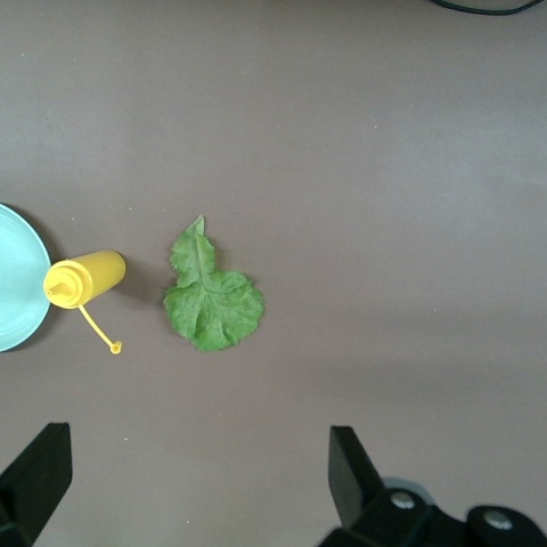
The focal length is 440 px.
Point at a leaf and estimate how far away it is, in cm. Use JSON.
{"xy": [215, 308], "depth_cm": 56.2}
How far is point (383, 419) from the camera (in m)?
0.591
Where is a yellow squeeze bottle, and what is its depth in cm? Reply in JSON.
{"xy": [74, 282], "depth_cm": 41.3}
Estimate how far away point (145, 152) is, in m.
0.540
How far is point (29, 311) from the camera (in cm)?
56.1
